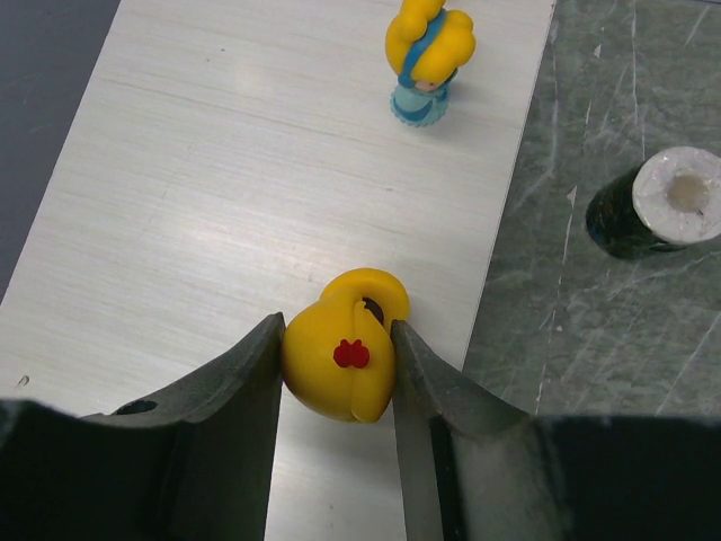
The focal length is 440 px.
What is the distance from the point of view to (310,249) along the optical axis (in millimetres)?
188

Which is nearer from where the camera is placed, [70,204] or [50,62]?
[70,204]

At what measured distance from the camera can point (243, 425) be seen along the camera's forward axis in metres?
0.09

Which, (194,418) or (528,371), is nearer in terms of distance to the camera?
(194,418)

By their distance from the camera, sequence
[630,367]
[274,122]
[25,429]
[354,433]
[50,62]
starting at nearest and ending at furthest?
[25,429]
[354,433]
[274,122]
[50,62]
[630,367]

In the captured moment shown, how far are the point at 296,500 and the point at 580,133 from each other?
21.52 inches

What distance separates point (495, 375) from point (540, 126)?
313 mm

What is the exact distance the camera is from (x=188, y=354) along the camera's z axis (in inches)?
7.26

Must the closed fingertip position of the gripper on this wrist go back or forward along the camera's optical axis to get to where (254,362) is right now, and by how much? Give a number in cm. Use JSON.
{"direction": "back", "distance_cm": 4.9}

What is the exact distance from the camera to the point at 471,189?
7.38 inches

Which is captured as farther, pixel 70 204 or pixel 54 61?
pixel 54 61

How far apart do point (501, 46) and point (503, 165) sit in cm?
5.6

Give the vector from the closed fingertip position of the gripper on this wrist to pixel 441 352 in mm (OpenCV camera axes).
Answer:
(39, 14, 29)

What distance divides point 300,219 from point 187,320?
0.06 m

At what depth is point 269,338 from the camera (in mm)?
120

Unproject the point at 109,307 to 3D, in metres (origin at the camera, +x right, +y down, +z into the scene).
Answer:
(-0.108, 0.015, 0.189)

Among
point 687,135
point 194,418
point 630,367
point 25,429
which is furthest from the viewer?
point 687,135

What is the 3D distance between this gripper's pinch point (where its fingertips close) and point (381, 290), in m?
0.03

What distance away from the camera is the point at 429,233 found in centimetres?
18.6

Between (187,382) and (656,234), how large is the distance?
472mm

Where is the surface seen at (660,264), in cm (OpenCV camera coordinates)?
(35.8, -1.1, 51.8)

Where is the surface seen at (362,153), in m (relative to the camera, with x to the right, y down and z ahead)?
(0.001, -0.052, 0.193)

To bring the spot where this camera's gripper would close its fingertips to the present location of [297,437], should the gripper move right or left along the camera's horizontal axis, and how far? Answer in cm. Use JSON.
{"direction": "left", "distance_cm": 1.9}

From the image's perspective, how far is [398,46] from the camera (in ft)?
0.50

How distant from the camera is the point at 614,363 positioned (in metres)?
0.51

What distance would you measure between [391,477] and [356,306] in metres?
0.08

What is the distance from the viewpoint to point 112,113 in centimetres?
20.2
